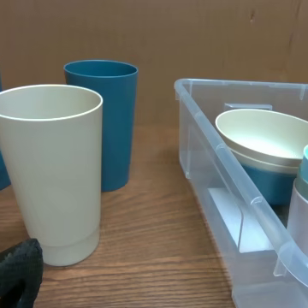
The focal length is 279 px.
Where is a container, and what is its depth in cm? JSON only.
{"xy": [248, 84], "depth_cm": 47.4}
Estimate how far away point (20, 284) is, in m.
0.082
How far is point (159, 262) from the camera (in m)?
0.300
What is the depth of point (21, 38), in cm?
50.0
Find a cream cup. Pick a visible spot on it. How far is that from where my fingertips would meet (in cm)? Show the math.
Where the fingertips would meet: pixel (177, 253), depth ≈ 9.5 cm
Cream cup: pixel (51, 171), depth ≈ 21.9 cm
Ahead = object depth - fingertip depth = 21.9 - 9.5 = 12.4 cm
Right of the fingertips ≈ -10.1 cm
Down from the fingertips ≈ -2.0 cm
Distance = sqrt(ahead^2 + right^2 + down^2) = sqrt(12.4^2 + (-10.1)^2 + (-2.0)^2) = 16.1 cm
